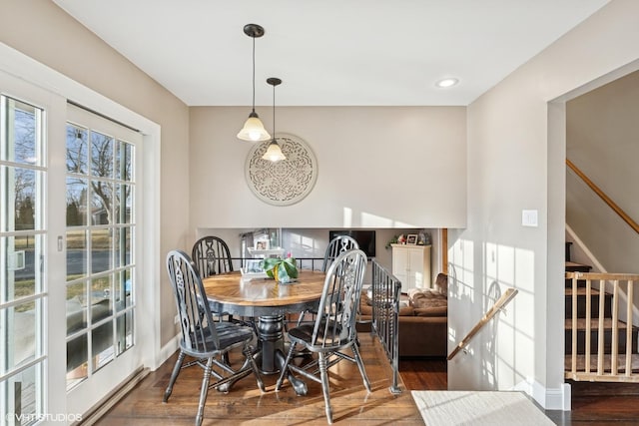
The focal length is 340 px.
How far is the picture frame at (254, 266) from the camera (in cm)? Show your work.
Endpoints: (242, 266), (263, 266)
Real span ≈ 17.5 cm
Span in the image = 263 - 242 = 21 px
Distance = focal length * real span / span in the image = 340 * 17.5 / 21 = 283.3 cm
